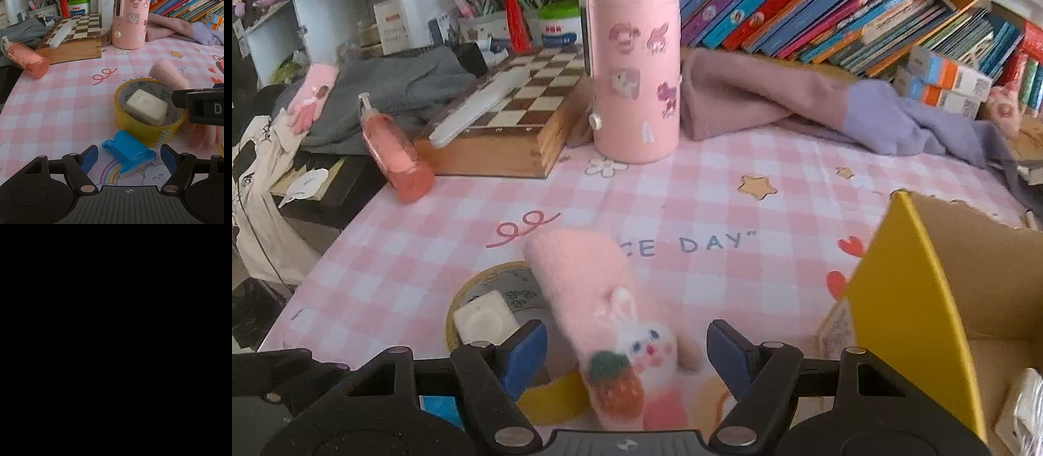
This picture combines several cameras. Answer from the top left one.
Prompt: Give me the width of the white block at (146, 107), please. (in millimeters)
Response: 44 millimeters

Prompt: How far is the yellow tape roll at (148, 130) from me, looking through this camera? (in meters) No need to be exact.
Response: Its depth is about 0.14 meters.

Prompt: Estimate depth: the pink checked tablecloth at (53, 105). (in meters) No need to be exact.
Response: Approximately 0.20 meters.

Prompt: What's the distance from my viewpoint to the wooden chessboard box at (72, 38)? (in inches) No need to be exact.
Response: The camera is 10 inches from the wooden chessboard box at (72, 38).

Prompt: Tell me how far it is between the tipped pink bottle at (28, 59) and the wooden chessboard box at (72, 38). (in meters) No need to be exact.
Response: Roughly 0.10 meters.

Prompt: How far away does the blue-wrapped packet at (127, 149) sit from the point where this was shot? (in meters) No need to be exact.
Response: Roughly 0.14 meters from the viewpoint.

